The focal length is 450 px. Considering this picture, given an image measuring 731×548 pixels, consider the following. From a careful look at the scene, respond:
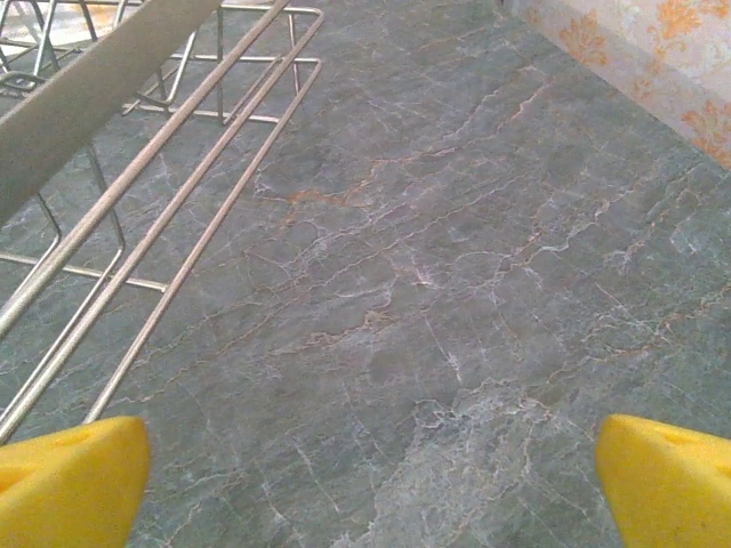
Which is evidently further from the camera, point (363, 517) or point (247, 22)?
point (247, 22)

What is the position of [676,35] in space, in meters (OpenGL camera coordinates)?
(0.202, 0.154, -0.291)

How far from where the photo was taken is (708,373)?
15.7 cm

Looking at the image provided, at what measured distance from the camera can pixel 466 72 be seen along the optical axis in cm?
29.4

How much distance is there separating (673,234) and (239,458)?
20.2cm

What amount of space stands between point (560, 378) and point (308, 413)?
0.091 meters

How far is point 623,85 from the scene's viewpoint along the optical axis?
0.340m

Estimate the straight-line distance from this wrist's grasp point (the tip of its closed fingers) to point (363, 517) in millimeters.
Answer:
59

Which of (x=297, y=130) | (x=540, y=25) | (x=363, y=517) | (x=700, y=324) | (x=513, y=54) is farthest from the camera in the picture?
(x=540, y=25)

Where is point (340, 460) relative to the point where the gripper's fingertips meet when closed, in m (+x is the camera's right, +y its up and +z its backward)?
(-0.010, -0.028, -0.053)

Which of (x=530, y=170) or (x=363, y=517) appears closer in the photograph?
(x=363, y=517)

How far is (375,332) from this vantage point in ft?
0.577

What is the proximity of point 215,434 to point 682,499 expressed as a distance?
135 mm

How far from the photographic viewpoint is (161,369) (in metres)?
0.171

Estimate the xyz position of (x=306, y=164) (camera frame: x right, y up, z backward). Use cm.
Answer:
(-3.5, 5.7, -24.3)

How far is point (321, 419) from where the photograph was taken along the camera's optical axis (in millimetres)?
155

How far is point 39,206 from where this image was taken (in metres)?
0.234

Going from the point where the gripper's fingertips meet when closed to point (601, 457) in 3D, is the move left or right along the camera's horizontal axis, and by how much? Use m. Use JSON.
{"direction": "right", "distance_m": 0.048}

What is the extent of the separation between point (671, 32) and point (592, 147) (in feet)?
0.445

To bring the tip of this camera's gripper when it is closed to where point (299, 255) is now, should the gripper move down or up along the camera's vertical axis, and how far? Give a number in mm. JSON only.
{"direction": "up", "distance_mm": 42}

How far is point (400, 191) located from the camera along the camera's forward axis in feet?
0.740

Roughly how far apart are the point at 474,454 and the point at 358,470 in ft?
0.126

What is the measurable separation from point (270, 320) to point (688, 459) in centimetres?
14.5

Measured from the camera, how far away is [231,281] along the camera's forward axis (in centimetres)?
19.6

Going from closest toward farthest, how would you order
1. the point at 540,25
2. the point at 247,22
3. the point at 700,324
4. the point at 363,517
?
the point at 363,517 → the point at 700,324 → the point at 247,22 → the point at 540,25

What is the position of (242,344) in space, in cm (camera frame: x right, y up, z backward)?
(-5.0, -2.9, -17.6)

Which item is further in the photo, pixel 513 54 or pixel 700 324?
pixel 513 54
